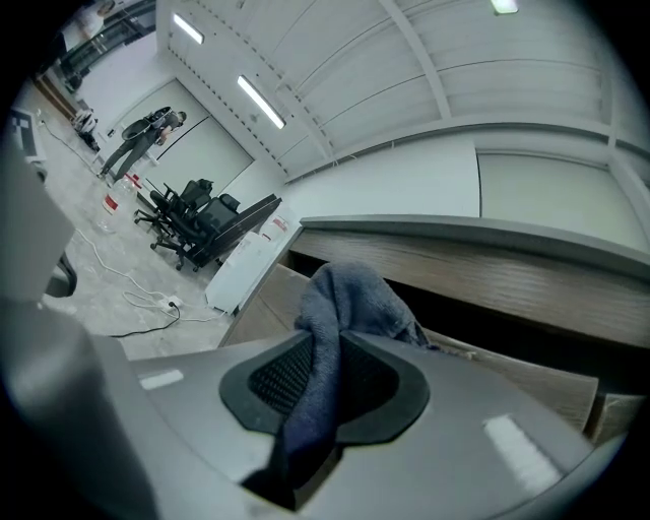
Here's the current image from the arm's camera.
How far back from the lens is the surface at (327, 234) (centimetres)? Answer in a sentence.
Answer:
The surface at (327, 234) appears at a camera distance of 21.6 cm.
Tell me the distance between the camera and the surface at (236, 242). Report lengths in centimetres. Answer in a sentence.
Answer:
In camera coordinates, the surface at (236, 242) has a depth of 221.3 cm.
Camera-to-surface at (461, 259) range (centimetres)? Answer in a sentence.
Answer:
The surface at (461, 259) has a depth from the camera of 9.3 cm.
Distance of the surface at (268, 168) from the lens (centimetres)? Answer in a sentence.
Answer:
In camera coordinates, the surface at (268, 168) has a depth of 326.0 cm.
depth of the surface at (369, 234)
Report lengths in centimetres. Answer in a sentence.
Answer:
From the viewpoint of this photo, the surface at (369, 234) is 16.7 cm away.
